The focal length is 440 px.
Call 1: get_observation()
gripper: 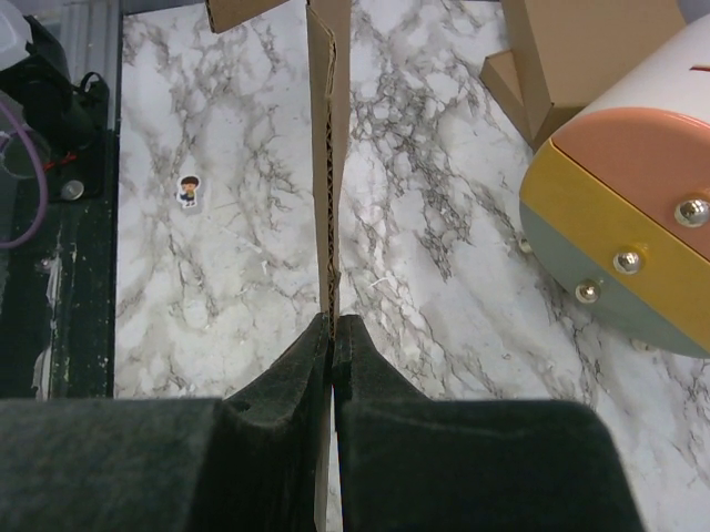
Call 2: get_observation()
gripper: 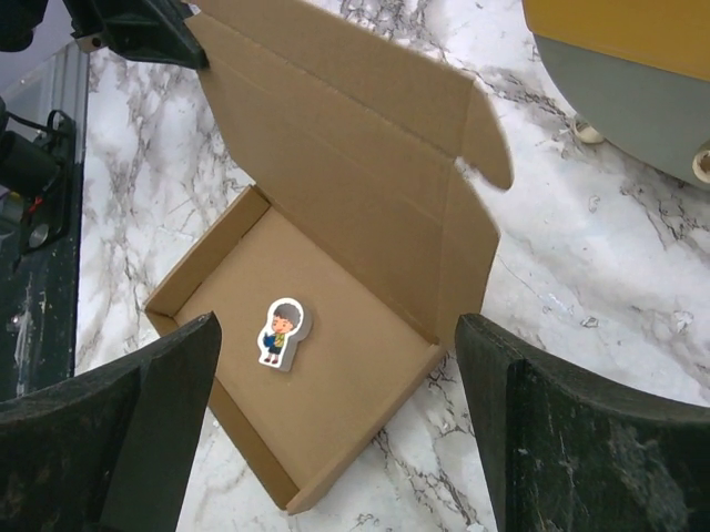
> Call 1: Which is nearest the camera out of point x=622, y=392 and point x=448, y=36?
Comparing point x=622, y=392 and point x=448, y=36, the smaller distance from the camera belongs to point x=622, y=392.
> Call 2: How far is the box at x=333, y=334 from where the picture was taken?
The box at x=333, y=334 lies at roughly 0.315 meters from the camera.
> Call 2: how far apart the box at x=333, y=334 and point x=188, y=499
Going straight from the box at x=333, y=334 to point x=188, y=499 covers 0.158 meters.
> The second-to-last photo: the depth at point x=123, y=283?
Point x=123, y=283 has a depth from the camera of 0.510 meters.
